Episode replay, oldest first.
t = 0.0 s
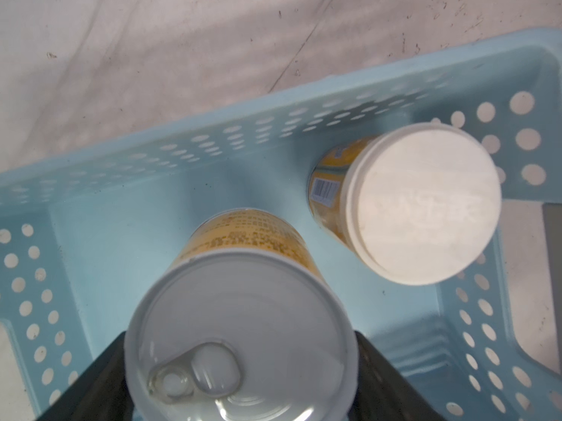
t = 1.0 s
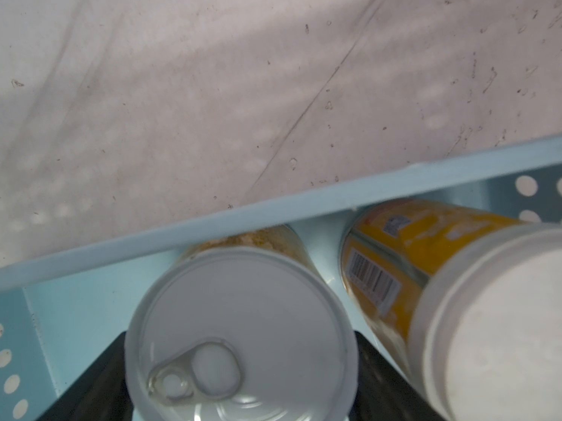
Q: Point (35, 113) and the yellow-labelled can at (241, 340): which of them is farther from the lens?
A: point (35, 113)
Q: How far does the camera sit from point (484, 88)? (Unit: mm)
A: 143 millimetres
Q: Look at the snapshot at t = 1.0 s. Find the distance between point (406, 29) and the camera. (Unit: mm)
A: 135 millimetres
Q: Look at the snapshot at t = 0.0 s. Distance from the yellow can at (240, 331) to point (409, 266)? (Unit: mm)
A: 80 millimetres
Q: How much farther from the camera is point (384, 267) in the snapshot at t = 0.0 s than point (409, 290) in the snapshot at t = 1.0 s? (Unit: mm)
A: 33 millimetres
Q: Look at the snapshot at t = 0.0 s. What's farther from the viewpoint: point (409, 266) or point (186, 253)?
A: point (409, 266)
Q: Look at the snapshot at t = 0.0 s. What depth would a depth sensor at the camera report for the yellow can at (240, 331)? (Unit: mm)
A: 81 millimetres
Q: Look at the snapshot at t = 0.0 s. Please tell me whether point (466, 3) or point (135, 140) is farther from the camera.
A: point (466, 3)
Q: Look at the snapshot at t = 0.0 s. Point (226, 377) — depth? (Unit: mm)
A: 81 millimetres
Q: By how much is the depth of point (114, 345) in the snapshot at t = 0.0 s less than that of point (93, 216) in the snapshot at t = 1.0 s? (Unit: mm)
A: 59 millimetres
